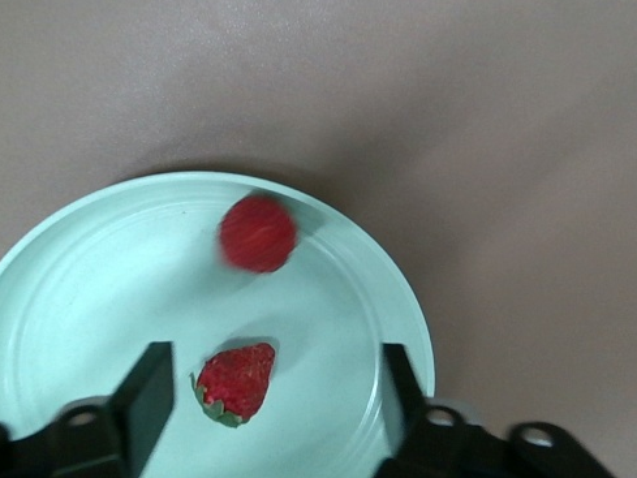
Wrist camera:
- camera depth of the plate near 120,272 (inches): 8.6
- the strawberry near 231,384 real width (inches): 1.5
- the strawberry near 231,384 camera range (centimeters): 20.9
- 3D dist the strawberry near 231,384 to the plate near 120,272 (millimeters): 67
